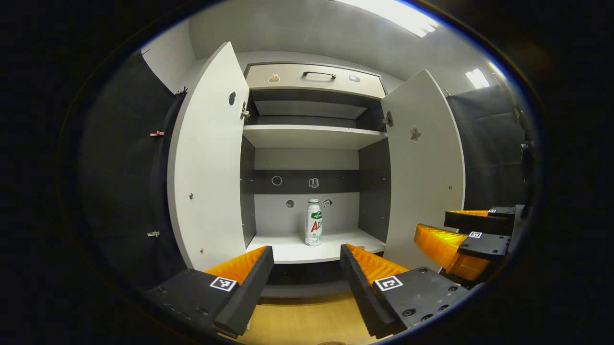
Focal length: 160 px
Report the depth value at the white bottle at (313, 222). 0.52 m
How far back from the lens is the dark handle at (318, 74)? 0.45 m
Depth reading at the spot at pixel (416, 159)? 0.33 m
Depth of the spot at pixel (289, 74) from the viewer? 0.43 m
